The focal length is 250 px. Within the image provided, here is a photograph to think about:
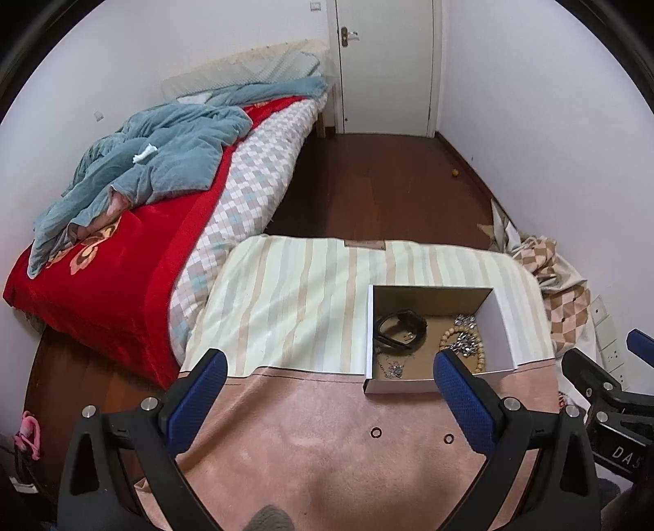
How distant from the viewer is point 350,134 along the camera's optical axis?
1.977 meters

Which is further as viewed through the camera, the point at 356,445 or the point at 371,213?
the point at 371,213

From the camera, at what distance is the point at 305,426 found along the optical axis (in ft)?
0.850

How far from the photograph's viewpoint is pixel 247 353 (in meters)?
0.319

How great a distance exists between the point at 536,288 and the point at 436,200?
1065 mm

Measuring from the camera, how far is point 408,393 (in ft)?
0.906

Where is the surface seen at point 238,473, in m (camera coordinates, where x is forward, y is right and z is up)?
(0.217, -0.108, -0.235)

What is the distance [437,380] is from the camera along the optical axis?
0.104 meters

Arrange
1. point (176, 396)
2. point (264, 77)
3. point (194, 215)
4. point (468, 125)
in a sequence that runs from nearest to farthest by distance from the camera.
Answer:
1. point (176, 396)
2. point (194, 215)
3. point (468, 125)
4. point (264, 77)

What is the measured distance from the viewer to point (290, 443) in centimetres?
24.6

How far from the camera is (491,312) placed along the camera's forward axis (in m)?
0.285

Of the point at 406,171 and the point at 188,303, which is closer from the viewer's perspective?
the point at 188,303

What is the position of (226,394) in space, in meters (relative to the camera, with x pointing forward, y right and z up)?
(0.278, -0.131, -0.150)

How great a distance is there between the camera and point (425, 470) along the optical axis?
0.210 metres

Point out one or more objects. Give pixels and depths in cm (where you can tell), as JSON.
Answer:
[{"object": "bench", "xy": [327, 449], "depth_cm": 24.0}, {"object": "thin chain", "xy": [391, 367]}]

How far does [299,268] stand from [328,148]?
5.567 feet

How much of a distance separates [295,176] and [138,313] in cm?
137.5

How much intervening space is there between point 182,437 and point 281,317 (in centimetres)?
29.2
